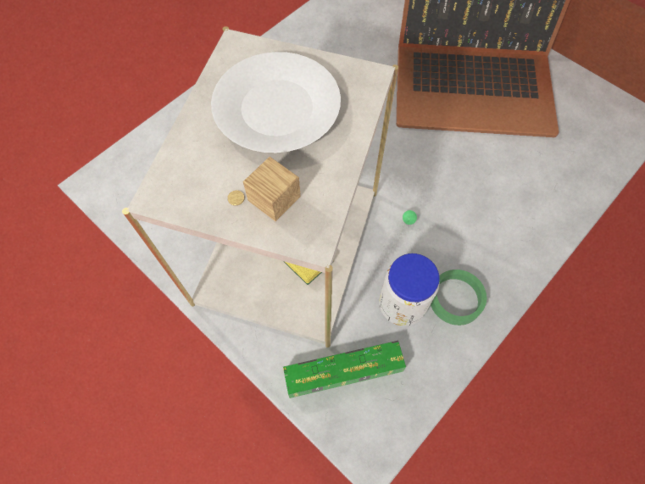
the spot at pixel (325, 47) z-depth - 1153mm.
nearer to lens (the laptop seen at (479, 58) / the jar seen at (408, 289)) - The jar.
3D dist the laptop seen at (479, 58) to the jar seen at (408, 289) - 632mm.
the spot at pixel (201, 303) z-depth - 873mm.
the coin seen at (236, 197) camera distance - 596mm.
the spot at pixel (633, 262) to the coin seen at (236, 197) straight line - 1553mm.
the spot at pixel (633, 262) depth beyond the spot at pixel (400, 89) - 583mm.
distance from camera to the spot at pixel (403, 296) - 755mm.
